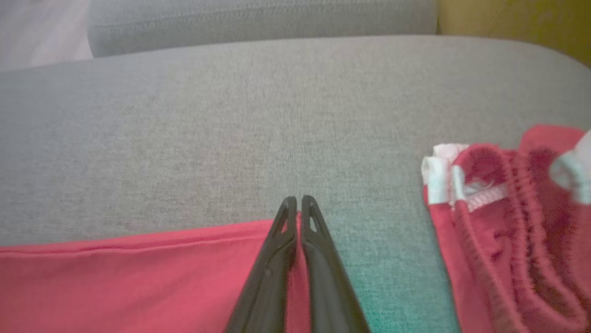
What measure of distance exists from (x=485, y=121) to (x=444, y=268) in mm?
113

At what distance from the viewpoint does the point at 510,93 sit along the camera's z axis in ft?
0.568

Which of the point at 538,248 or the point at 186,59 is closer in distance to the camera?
the point at 538,248

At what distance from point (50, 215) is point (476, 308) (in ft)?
0.760

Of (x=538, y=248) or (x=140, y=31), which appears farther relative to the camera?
(x=140, y=31)

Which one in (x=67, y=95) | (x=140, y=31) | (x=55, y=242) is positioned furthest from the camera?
(x=140, y=31)

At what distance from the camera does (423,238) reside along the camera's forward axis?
0.396ft

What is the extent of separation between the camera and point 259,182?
0.446 feet

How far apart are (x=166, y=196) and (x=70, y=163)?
0.078 metres

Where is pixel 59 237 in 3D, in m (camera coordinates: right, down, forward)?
(-0.135, 0.030, 0.123)

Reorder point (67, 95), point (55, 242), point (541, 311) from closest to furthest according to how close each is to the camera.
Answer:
point (541, 311) < point (55, 242) < point (67, 95)

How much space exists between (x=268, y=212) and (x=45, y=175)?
0.500ft

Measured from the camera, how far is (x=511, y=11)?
0.272 meters

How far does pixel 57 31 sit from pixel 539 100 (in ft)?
5.040

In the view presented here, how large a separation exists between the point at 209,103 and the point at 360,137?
11.2cm

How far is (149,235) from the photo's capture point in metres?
0.121

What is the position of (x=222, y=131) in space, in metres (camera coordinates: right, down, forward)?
(-0.050, -0.036, 0.154)

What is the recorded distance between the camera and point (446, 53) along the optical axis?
0.653 feet

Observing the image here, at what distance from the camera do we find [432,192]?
12.0 cm

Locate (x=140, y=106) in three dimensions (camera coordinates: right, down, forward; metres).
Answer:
(-0.118, -0.060, 0.170)

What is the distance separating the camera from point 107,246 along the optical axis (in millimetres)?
116

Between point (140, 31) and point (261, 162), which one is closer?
point (261, 162)

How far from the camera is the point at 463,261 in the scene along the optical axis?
105 mm
